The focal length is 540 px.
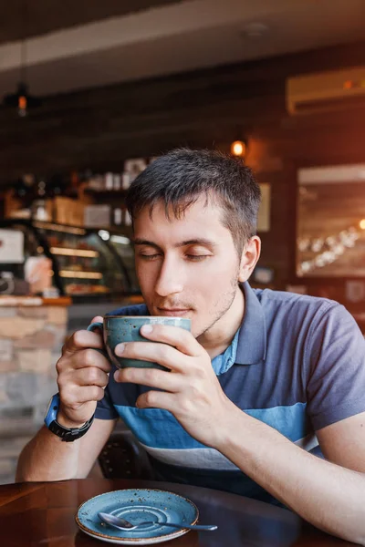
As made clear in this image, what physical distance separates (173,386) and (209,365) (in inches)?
2.7

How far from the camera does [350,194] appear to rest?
18.2 ft

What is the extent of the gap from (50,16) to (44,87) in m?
1.32

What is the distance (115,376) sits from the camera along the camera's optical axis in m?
0.86

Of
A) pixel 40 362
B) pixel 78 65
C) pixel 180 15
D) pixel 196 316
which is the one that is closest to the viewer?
pixel 196 316

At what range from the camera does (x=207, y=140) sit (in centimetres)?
612

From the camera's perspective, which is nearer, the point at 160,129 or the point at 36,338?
the point at 36,338

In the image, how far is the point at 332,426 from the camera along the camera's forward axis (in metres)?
1.11

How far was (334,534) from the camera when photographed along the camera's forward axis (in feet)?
2.96

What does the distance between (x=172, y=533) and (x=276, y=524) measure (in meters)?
0.19

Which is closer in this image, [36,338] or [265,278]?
[36,338]

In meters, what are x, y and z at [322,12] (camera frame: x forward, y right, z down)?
(4.86, 1.25, -2.34)

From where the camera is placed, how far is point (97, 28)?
580 cm

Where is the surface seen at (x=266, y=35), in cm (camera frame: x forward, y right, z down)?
(532, 83, -234)

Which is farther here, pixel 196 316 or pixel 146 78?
pixel 146 78

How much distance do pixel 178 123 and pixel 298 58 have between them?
4.97 feet

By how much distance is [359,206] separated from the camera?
5.52 metres

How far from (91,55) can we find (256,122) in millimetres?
1962

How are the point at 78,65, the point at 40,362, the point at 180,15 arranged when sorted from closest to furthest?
1. the point at 40,362
2. the point at 180,15
3. the point at 78,65

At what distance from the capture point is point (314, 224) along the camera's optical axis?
18.6 feet

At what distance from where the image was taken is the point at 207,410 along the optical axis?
2.87 feet

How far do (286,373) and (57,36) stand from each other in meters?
5.79

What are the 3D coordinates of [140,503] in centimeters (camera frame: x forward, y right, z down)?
(95, -7, 40)
